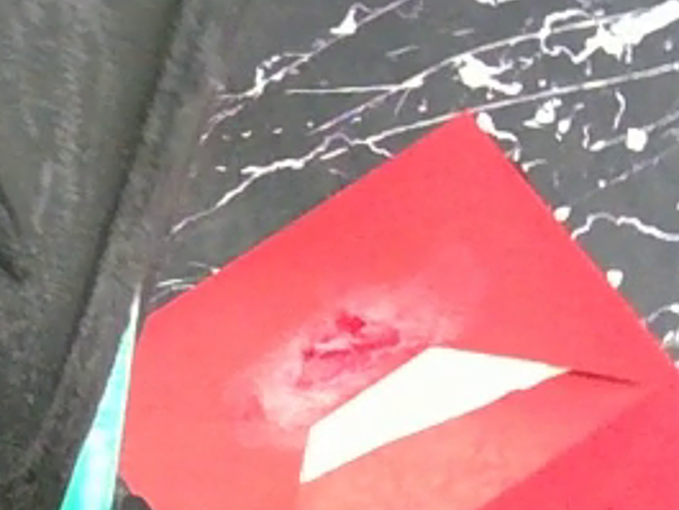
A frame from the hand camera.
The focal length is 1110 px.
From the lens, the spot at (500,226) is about 386 mm away.
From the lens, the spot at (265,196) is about 384 mm away.
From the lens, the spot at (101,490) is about 115 mm away.
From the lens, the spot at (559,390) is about 372 mm away.
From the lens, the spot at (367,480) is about 356 mm away.
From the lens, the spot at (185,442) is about 352 mm away.
